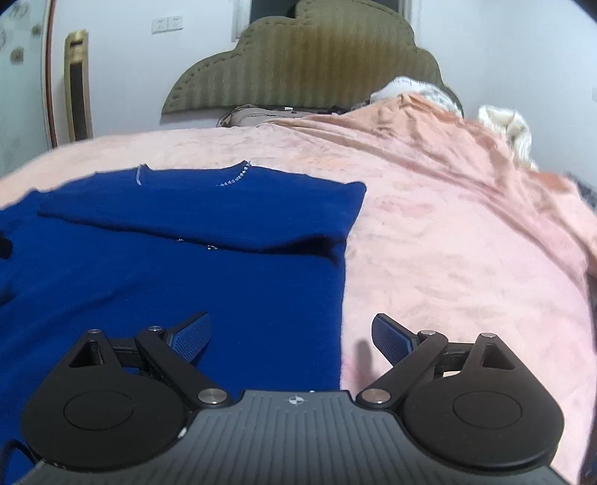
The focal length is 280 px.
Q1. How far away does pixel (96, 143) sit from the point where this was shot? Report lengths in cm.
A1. 60.9 centimetres

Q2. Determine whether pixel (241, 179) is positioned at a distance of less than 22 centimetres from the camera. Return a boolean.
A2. false

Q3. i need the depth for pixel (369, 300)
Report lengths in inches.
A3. 7.6 inches

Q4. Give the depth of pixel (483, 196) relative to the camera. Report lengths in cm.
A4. 36.0 centimetres

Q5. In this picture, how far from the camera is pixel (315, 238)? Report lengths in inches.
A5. 9.0 inches

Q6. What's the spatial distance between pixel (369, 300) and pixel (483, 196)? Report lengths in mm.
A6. 318 millimetres

